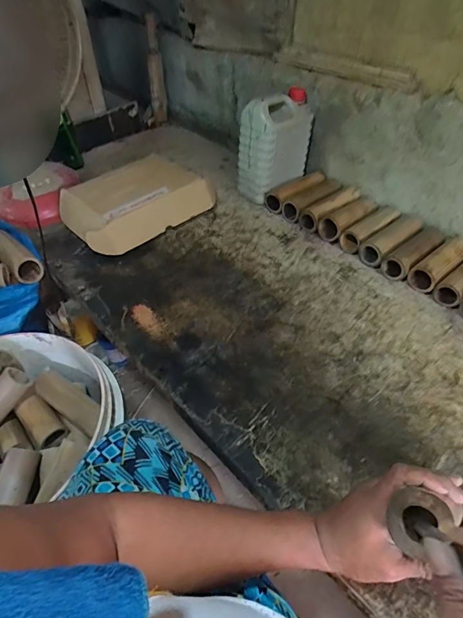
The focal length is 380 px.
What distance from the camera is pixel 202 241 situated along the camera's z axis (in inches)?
34.65

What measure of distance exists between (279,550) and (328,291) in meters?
0.49

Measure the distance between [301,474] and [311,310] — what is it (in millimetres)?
312

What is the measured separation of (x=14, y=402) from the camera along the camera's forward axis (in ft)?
2.32

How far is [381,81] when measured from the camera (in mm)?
859

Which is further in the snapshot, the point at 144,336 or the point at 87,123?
the point at 87,123

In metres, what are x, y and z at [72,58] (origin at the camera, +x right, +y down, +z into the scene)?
(-0.344, -0.542, 0.834)

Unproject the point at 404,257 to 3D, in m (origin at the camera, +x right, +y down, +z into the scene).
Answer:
(0.349, -0.103, 0.776)

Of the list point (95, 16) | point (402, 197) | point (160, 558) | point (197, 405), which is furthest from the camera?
point (95, 16)

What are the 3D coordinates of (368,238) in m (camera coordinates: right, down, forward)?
(0.294, -0.151, 0.822)

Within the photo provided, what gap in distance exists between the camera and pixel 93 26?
1383mm

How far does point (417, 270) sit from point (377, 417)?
342 mm

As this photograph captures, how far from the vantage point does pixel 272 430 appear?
557 millimetres

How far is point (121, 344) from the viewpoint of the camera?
0.69m

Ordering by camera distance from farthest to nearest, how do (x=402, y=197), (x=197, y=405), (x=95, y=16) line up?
(x=95, y=16), (x=402, y=197), (x=197, y=405)

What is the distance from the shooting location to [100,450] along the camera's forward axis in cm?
50.2

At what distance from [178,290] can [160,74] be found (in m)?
0.90

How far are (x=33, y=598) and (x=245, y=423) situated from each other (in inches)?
15.62

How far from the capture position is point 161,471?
490 millimetres

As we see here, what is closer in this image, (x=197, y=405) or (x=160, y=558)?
(x=160, y=558)

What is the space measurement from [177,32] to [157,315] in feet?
3.46

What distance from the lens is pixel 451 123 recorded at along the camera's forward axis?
2.483 feet
